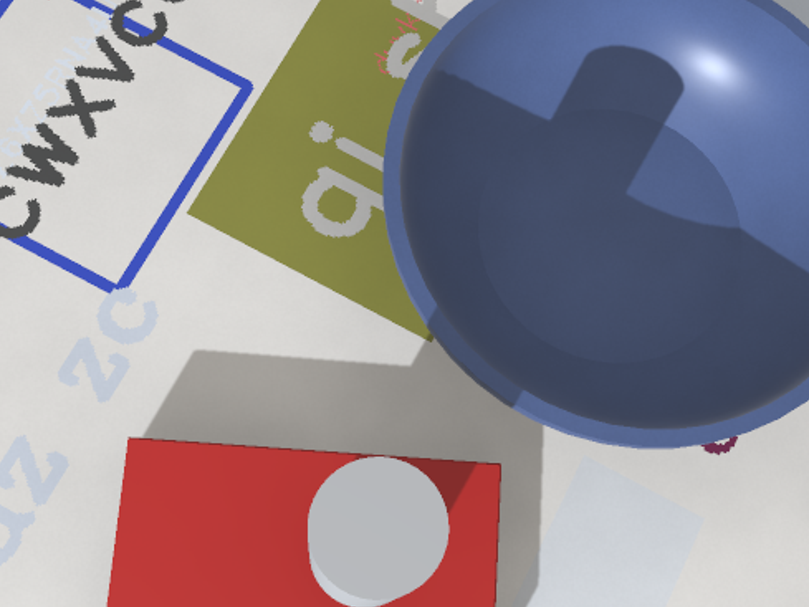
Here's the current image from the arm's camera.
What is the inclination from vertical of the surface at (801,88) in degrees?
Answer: 20
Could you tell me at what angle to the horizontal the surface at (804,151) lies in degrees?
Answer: 53
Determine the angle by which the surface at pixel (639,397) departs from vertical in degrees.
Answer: 49
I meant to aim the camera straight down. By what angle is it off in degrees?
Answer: 16
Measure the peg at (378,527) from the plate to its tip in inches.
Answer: 2.5
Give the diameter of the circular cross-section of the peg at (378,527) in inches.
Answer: 1.0
